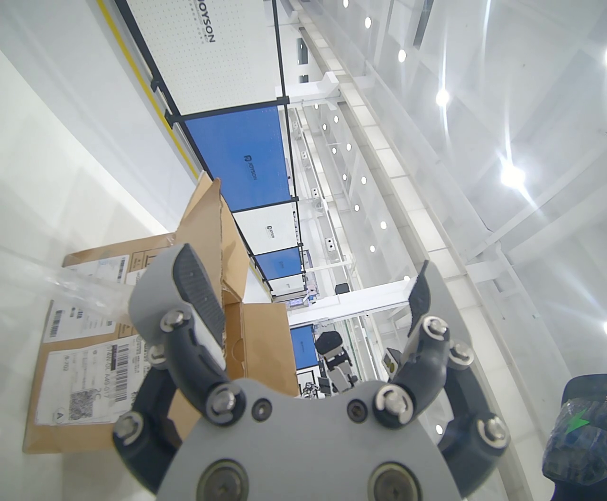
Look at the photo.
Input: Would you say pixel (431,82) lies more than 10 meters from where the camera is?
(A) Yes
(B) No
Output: (B) No
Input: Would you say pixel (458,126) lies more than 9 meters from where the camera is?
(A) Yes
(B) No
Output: (B) No
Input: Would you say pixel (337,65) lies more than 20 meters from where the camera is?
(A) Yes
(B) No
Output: (B) No
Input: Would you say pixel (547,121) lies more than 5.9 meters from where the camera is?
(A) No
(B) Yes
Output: (A) No
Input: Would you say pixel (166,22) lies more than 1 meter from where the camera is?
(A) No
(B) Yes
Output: (B) Yes
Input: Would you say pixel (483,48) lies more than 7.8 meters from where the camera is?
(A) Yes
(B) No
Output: (B) No
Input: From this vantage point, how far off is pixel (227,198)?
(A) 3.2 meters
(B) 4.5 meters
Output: (A) 3.2 meters
